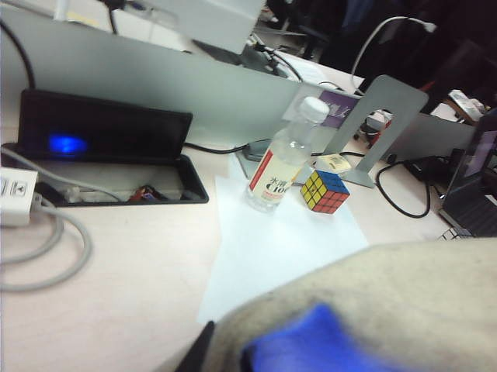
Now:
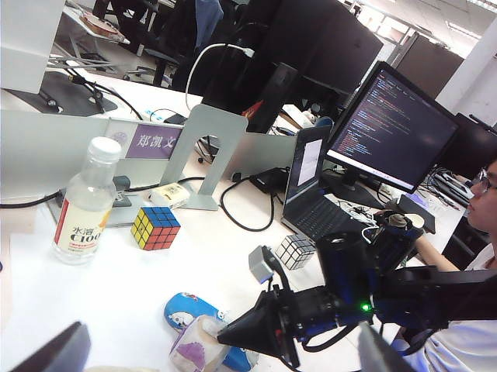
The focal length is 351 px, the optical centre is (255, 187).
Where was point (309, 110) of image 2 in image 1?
[478, 98]
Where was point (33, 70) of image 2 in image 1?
[242, 31]
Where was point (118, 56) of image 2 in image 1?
[263, 34]
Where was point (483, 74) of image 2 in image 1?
out of view
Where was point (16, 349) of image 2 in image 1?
[222, 269]
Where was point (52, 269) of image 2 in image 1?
[243, 209]
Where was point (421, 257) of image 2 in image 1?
out of view
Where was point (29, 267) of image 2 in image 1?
[227, 204]
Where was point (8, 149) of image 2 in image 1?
[220, 99]
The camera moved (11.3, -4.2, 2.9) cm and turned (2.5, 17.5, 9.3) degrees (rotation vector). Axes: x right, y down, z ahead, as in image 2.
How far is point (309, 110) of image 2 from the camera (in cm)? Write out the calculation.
Same point in image 1: (478, 98)
Lens distortion: small
Corrected for the turn = (478, 98) rotated by (-2.5, -17.5, -9.3) degrees = (334, 102)
Shift in x = 334 - 309 = 25 px
Pixels from centre = 334 - 255 = 79 px
Depth = (focal length * move right - pixels from centre * move ahead) / shift = (351 * 11.3 - 79 * 2.9) / 25 = (3966.3 - 229.1) / 25 = 3737.2 / 25 = 149.5 cm
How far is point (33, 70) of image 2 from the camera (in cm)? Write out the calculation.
Same point in image 1: (242, 31)
Lens distortion: small
Corrected for the turn = (242, 31) rotated by (-2.5, -17.5, -9.3) degrees = (106, 52)
Shift in x = 106 - 33 = 73 px
Pixels from centre = 106 - 255 = -149 px
Depth = (focal length * move right - pixels from centre * move ahead) / shift = (351 * 11.3 - (-149) * 2.9) / 73 = (3966.3 - (-432.1)) / 73 = 4398.4 / 73 = 60.3 cm
